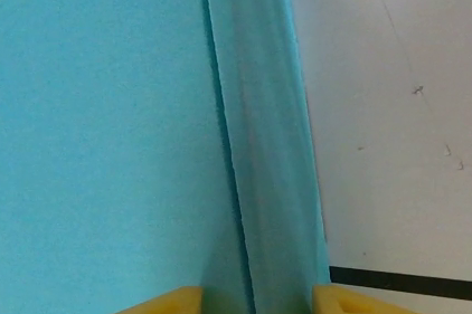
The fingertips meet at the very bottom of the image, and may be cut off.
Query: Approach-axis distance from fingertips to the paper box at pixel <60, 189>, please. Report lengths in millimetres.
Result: Approximately 39 millimetres
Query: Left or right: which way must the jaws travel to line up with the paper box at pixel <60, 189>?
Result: Left
